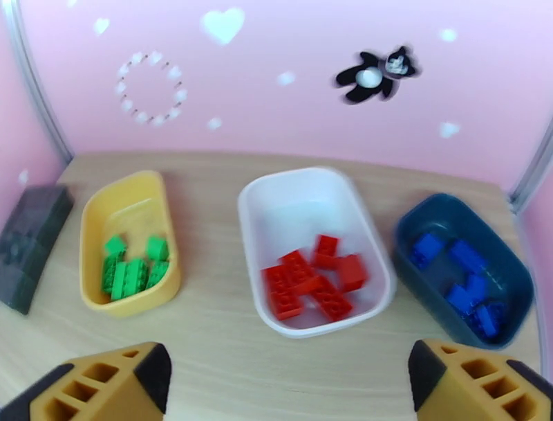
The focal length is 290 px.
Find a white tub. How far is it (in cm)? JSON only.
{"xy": [303, 197], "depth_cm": 47.9}
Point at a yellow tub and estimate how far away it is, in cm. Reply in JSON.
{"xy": [128, 201], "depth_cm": 48.6}
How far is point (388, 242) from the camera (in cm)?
43.5
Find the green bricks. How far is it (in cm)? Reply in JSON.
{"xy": [131, 266], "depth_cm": 38.5}
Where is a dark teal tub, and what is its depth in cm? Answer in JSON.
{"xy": [449, 215], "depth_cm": 42.3}
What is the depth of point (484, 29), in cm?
28.7
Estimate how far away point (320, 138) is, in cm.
52.9
